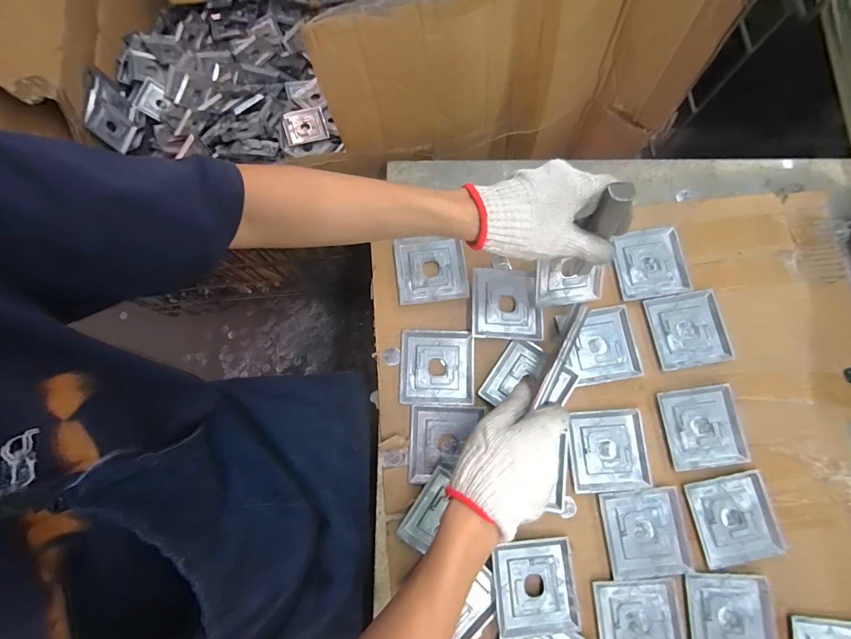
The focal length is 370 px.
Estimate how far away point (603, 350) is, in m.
0.457
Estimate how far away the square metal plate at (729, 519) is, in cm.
42.4
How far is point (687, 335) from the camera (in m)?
0.462
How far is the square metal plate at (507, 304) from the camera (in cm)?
47.1
